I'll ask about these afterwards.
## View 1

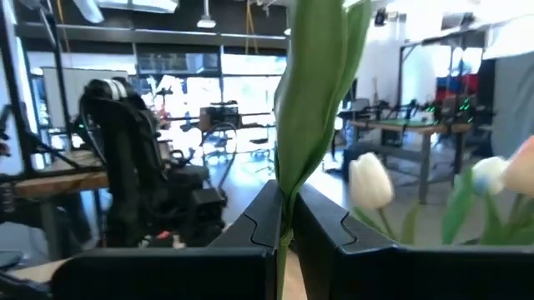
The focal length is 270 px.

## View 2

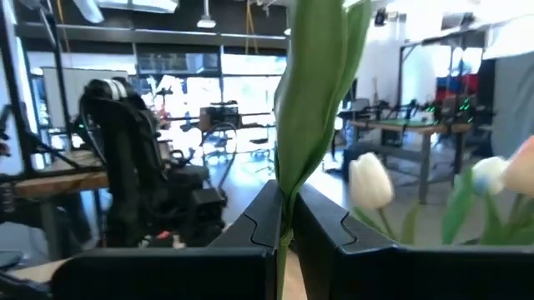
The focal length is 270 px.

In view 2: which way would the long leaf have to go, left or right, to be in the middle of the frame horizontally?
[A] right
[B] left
[B] left

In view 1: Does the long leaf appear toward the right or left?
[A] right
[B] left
[A] right

